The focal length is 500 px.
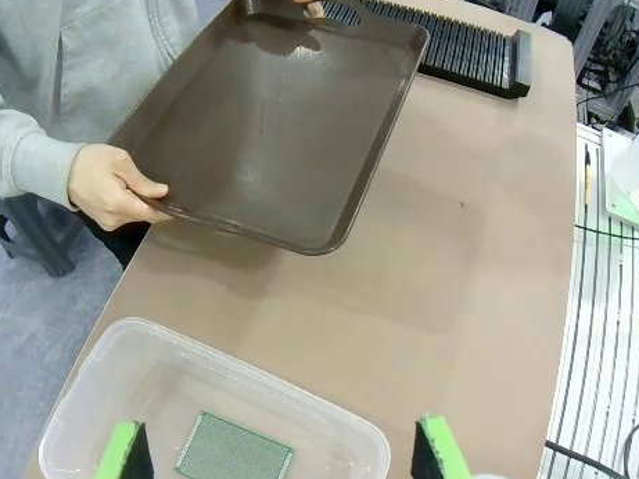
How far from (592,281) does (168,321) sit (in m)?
0.727

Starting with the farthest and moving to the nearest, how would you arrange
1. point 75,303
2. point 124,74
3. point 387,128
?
1. point 75,303
2. point 124,74
3. point 387,128

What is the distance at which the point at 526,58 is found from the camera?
0.844 meters

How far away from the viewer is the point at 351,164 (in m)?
0.557

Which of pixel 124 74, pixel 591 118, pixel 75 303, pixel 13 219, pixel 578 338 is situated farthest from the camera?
pixel 591 118

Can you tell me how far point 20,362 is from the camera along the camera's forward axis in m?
1.377

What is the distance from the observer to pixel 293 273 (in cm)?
64.7

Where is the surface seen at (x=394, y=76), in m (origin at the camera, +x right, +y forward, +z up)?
(0.099, 0.630, 0.213)

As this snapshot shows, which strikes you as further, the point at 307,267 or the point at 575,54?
the point at 575,54

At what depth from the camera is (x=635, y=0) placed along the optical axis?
1.454 metres

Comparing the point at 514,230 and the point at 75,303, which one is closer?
the point at 514,230

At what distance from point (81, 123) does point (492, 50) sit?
0.741 m

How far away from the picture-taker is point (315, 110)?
0.603 metres

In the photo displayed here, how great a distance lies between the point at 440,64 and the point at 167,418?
0.729 meters

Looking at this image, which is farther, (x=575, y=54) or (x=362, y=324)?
(x=575, y=54)

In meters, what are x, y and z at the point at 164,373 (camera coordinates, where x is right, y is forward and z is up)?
(-0.187, 0.569, -0.161)

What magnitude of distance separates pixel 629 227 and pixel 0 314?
6.007 feet

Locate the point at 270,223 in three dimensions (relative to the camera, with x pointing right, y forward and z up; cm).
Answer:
(-5.0, 51.9, 1.7)

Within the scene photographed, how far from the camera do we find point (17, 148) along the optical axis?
0.464 meters

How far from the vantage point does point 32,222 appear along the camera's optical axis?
1.343 meters

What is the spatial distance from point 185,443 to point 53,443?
15.6 cm

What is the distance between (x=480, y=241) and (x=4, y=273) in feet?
5.212

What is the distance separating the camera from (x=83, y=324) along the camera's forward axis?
1468mm
